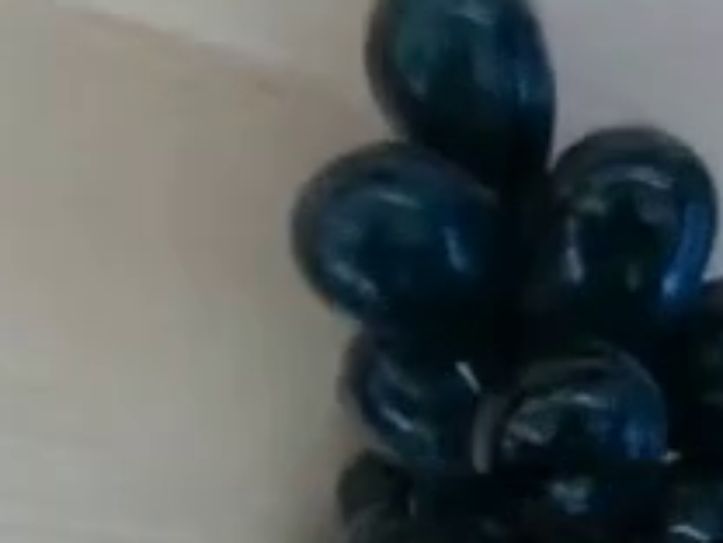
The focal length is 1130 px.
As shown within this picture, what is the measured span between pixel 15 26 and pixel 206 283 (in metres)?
0.036

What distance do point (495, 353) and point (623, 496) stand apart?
19 millimetres

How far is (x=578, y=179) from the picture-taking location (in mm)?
102

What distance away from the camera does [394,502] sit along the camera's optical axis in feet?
0.404

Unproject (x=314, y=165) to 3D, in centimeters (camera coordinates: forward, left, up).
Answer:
(13.8, 0.5, 1.2)

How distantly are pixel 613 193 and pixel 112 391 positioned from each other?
0.242 feet

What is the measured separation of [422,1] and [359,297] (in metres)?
0.028

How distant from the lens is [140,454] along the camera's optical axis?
14.9cm

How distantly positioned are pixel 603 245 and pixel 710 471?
0.081 feet

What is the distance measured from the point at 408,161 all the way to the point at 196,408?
57mm

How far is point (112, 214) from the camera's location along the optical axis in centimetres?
13.9

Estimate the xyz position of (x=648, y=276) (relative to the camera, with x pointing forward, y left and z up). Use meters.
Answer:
(0.102, -0.026, 0.000)

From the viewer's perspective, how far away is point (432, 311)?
0.106 meters

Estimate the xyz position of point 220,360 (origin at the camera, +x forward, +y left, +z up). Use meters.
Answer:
(0.145, 0.017, -0.011)

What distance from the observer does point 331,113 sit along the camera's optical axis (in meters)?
0.136

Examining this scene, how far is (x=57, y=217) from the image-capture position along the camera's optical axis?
139mm

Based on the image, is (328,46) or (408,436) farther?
(328,46)

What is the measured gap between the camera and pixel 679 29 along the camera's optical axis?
13.5cm

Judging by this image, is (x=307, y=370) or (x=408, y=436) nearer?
(x=408, y=436)

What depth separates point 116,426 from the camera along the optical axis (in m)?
0.147

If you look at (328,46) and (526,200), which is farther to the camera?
(328,46)
